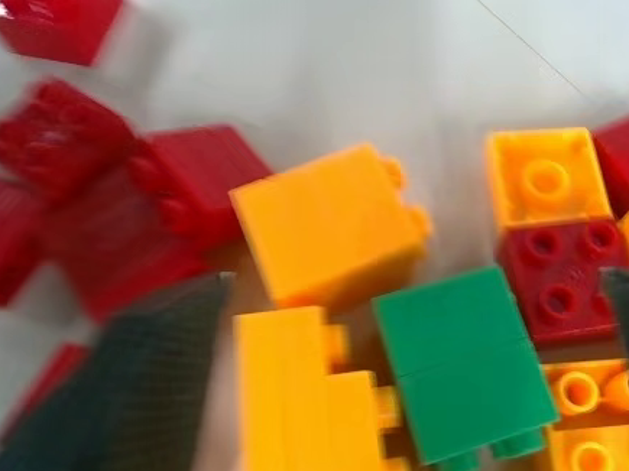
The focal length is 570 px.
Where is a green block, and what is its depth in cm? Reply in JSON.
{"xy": [461, 359], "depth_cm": 12.3}
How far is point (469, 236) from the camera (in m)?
0.164
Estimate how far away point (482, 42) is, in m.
0.199
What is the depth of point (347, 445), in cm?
11.4
